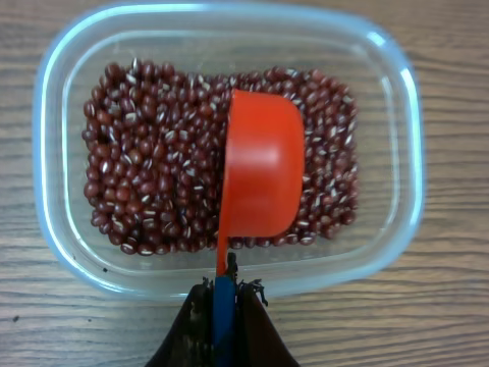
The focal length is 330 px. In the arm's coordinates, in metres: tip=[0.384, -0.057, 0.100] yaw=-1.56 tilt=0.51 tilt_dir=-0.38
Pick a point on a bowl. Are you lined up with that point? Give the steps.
Bowl: at (333, 34)
Going straight down, the gripper lands at: (197, 248)
Gap right in the picture ≈ 0.087 m
Gap up in the picture ≈ 0.136 m
Picture right, in the arm's axes = (cos(yaw), sin(yaw)) = (cos(-1.56), sin(-1.56)) = (0.011, -1.000)
Picture up, in the arm's axes = (-sin(yaw), cos(yaw)) = (1.000, 0.011)
Move = gap right × picture right + gap up × picture up = 0.087 × (0.011, -1.000) + 0.136 × (1.000, 0.011) = (0.137, -0.086) m
Target = tip + move = (0.384, -0.057) + (0.137, -0.086) = (0.521, -0.143) m
Distance to move = √(0.137² + (-0.086)²) = 0.162 m
Lined up (within 0.02 m)? 0.162 ≥ 0.02, so no
